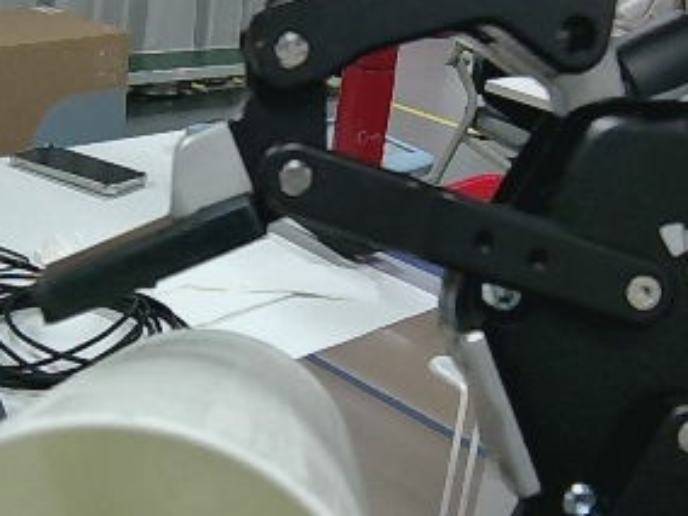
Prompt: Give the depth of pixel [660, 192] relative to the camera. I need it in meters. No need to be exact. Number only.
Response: 0.18

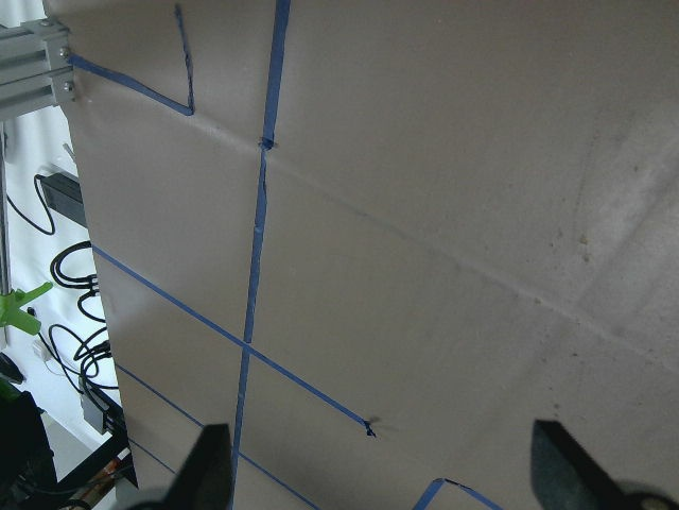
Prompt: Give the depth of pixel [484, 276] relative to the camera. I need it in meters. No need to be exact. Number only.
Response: 0.34

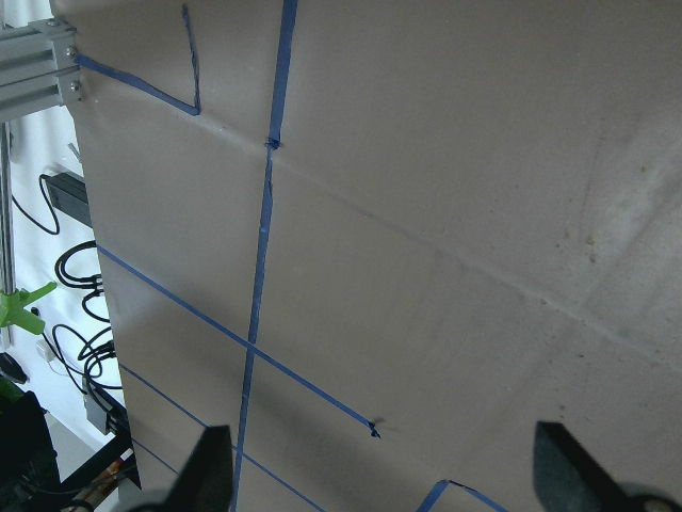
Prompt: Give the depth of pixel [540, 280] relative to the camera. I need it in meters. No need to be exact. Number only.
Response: 0.32

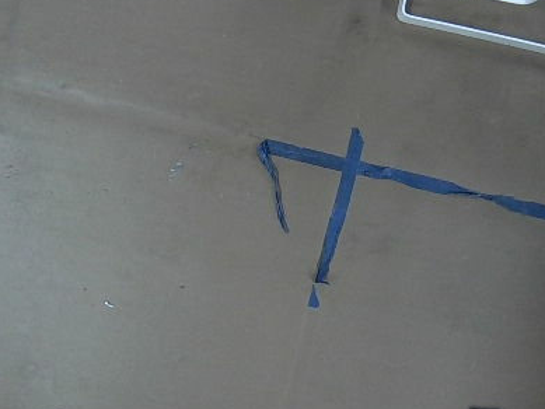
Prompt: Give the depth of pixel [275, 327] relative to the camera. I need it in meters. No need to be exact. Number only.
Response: 0.46

